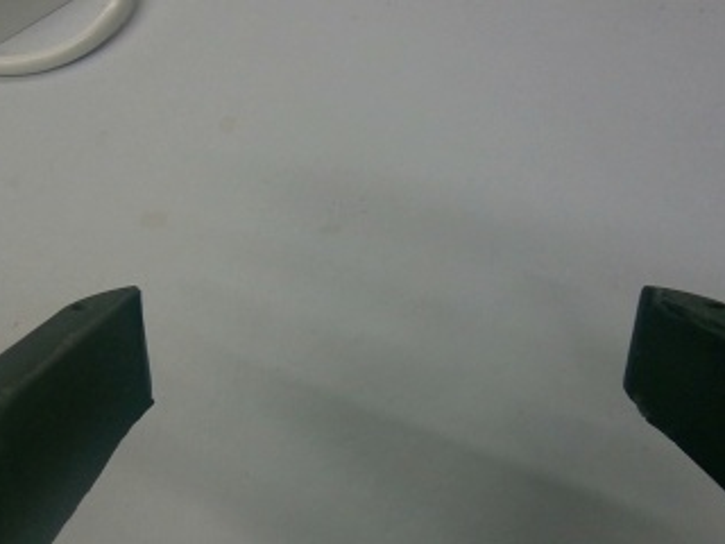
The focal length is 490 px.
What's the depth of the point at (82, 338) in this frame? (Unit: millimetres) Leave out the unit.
66
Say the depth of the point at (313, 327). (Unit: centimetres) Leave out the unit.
13.7
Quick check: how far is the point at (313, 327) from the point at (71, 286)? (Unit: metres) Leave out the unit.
0.079
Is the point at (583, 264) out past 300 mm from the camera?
no
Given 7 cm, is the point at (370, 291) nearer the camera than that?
no
